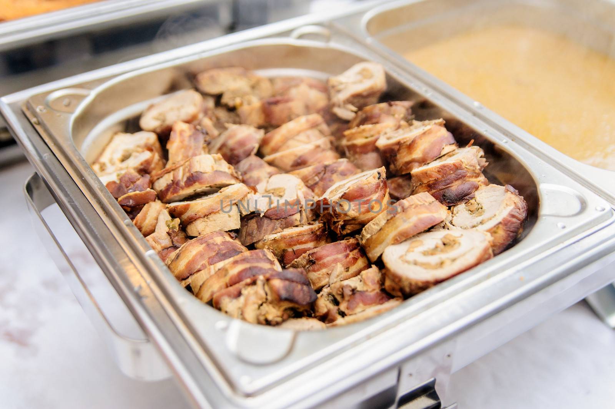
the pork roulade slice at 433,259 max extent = 2.6 in
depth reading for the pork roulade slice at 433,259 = 15.2 in
